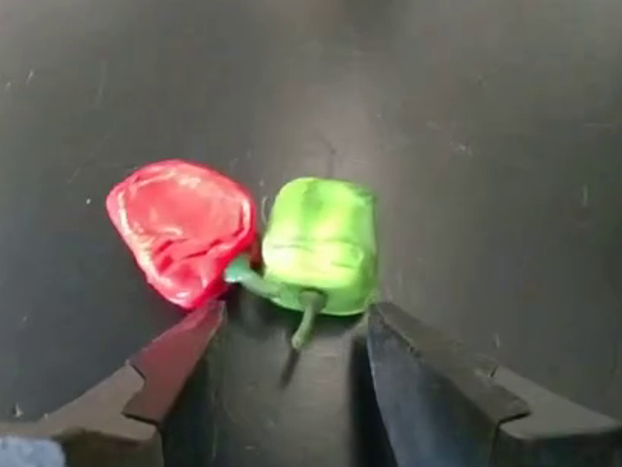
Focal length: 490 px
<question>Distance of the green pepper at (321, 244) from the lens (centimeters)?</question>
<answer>10.6 centimeters.</answer>
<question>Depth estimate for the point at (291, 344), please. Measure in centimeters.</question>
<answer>11.6 centimeters.</answer>
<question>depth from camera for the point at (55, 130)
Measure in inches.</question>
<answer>5.4 inches.</answer>
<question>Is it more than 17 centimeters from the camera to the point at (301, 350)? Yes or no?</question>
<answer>No.</answer>
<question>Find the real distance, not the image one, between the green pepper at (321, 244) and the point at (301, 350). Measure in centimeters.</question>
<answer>2.8 centimeters.</answer>
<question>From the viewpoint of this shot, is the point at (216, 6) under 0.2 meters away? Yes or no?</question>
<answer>Yes.</answer>
